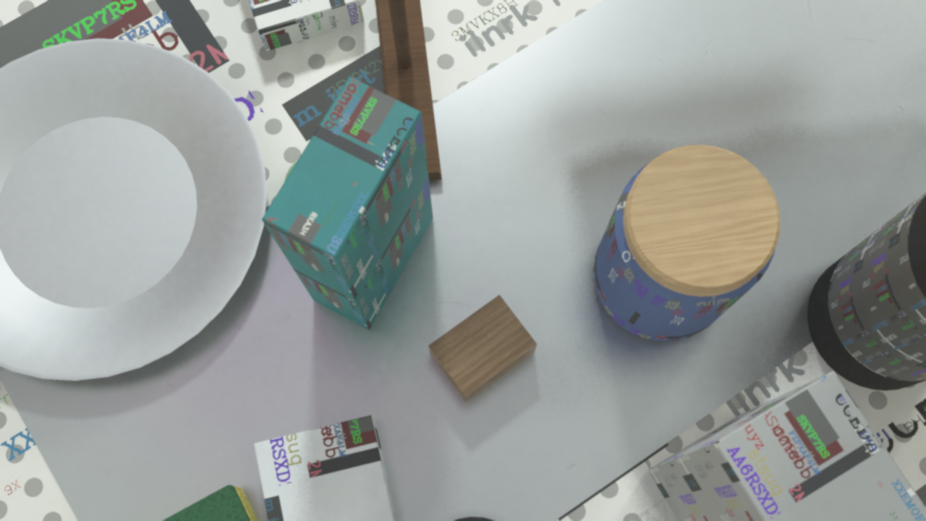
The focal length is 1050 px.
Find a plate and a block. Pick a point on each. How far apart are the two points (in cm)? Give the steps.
Plate: pixel (119, 206), depth ≈ 67.0 cm
Block: pixel (482, 348), depth ≈ 61.8 cm
Difference in the image plane ≈ 24.7 cm
Depth difference = 67.0 - 61.8 = 5.2 cm
Total distance = sqrt(difference in the image plane^2 + depth difference^2) = sqrt(24.7^2 + 5.2^2) = 25.2 cm
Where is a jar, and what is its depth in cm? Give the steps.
Pixel: (686, 242)
Edges: (628, 182), (738, 299)
Apparent size = sqrt((738 - 628)^2 + (299 - 182)^2) = 161 px
Real size ≈ 8.4 cm
Distance from the camera = focal length * real size / apparent size = 1050 * 8.4 / 161 = 54.8 cm
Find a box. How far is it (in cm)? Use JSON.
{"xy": [355, 202], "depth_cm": 49.2}
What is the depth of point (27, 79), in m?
0.68
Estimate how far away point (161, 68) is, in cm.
68.0
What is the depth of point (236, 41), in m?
0.70
